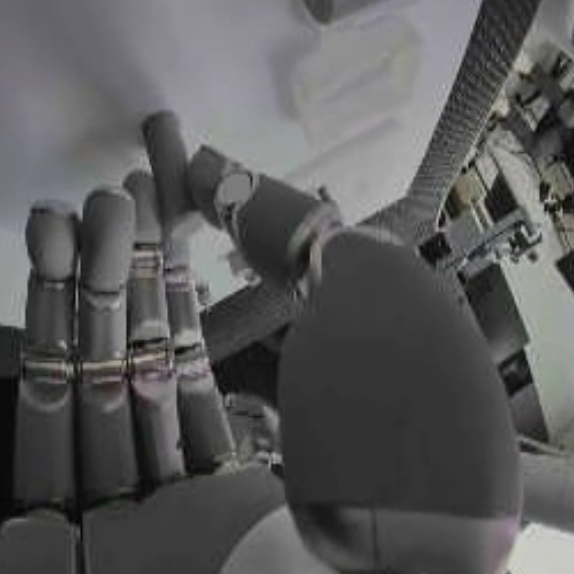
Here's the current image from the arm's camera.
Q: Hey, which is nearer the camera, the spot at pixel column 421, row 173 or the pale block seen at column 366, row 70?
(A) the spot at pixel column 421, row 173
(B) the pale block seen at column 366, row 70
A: B
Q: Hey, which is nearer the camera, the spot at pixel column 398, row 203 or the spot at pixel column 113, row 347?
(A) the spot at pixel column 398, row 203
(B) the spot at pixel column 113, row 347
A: B
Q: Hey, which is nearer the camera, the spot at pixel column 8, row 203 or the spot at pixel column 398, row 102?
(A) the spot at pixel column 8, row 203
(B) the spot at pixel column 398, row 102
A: A
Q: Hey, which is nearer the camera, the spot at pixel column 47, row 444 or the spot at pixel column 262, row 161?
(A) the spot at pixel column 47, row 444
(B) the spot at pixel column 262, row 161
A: A
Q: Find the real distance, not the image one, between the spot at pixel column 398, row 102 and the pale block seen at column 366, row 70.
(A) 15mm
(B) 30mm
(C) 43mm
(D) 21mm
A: C
